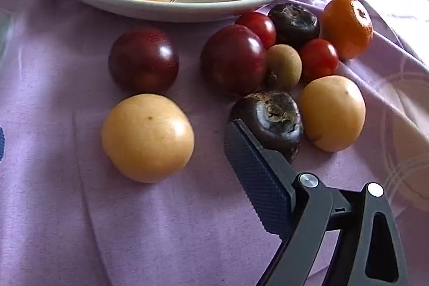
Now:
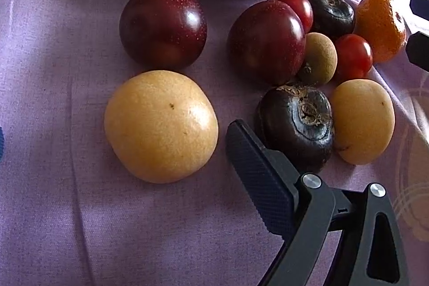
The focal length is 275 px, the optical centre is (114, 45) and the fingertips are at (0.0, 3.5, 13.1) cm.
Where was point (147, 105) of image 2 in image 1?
[131, 119]
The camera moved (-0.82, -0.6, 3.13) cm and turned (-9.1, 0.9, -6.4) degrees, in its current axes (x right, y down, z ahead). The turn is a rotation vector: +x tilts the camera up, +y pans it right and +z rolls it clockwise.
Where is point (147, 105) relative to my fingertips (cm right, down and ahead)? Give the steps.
Match in image 1: (131, 119)
Lens distortion: small
Without the rotation = (131, 119) rotated by (9.1, -0.9, 6.4) degrees = (121, 75)
Shift in y = 75 − 105 = -30 px
Pixels from centre = 75 − 45 = 30 px
Depth = (focal length × move down − pixels from centre × move ahead) ÷ shift = (275 × (-0.6) − 30 × 3.13) ÷ (-30) = (-165 − 93.9) ÷ (-30) = -258.9 ÷ (-30) = 8.6 cm
Right of the camera = (x − centre x) × depth ÷ focal length = (147 − 114) × 8.6 ÷ 275 = 1.0 cm
Down from the camera = (y − centre y) × depth ÷ focal length = (105 − 45) × 8.6 ÷ 275 = 1.9 cm
From the fingertips = (right, down, depth) − fingertips = (1.0, 1.9, 8.6) − (0.0, 3.5, 13.1) = (1.0, -1.6, -4.5) cm
Between the fingers? no
